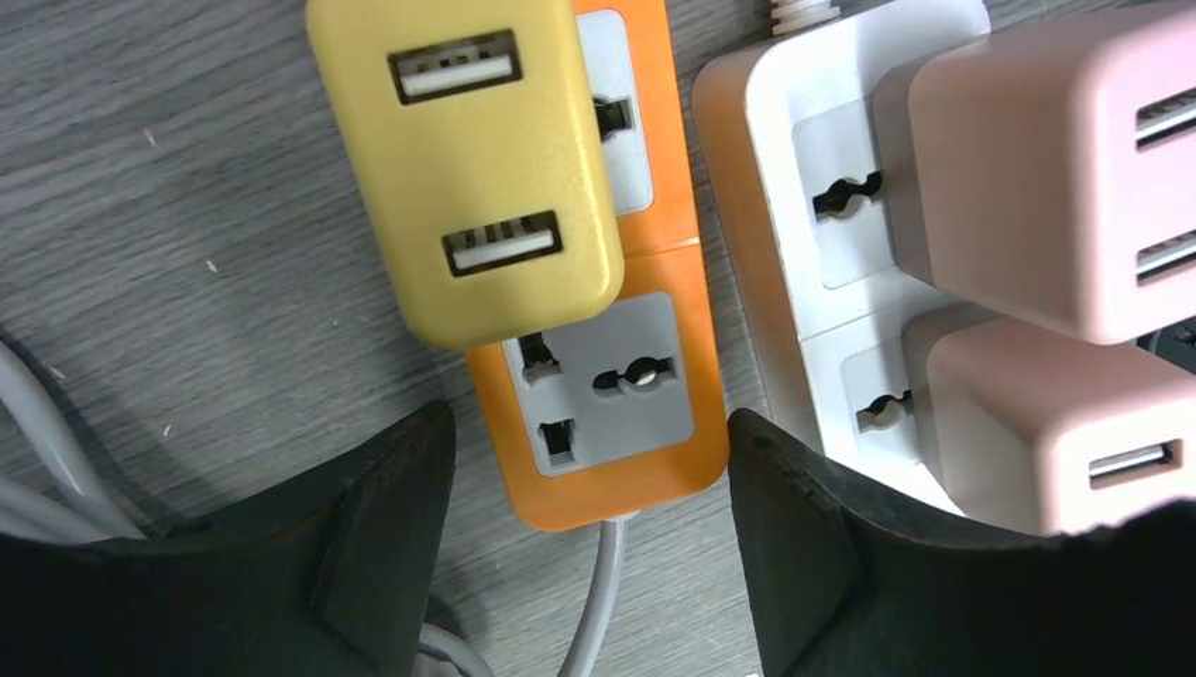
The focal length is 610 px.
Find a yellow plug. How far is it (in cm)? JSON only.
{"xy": [454, 76], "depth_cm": 5.8}
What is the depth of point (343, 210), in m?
0.130
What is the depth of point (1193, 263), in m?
0.078
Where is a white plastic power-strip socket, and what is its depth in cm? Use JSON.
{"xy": [783, 119], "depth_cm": 10.8}
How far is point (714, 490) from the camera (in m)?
0.170
